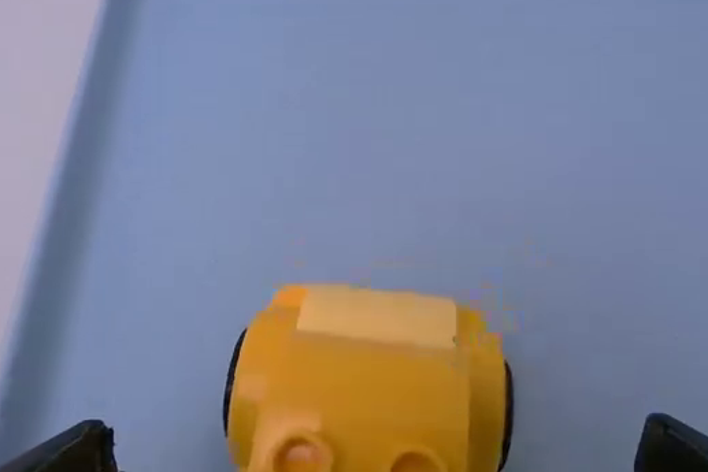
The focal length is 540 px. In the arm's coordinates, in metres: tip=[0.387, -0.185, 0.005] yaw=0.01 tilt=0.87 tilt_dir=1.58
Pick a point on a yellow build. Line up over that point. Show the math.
Yellow build: at (369, 396)
Spot straight below the gripper: (376, 448)
Error right in the picture ≈ -0.001 m
Error up in the picture ≈ 0.007 m
Picture right, in the arm's axes = (cos(yaw), sin(yaw)) = (cos(0.01), sin(0.01)) = (1.000, 0.010)
Picture up, in the arm's axes = (-sin(yaw), cos(yaw)) = (-0.010, 1.000)
Move = error right × picture right + error up × picture up = -0.001 × (1.000, 0.010) + 0.007 × (-0.010, 1.000) = (-0.001, 0.007) m
Goal = tip + move = (0.387, -0.185) + (-0.001, 0.007) = (0.386, -0.178) m
Length of the move = √((-0.001)² + 0.007²) = 0.007 m
Lined up to begin with (within 0.02 m)? 0.007 < 0.02, so yes
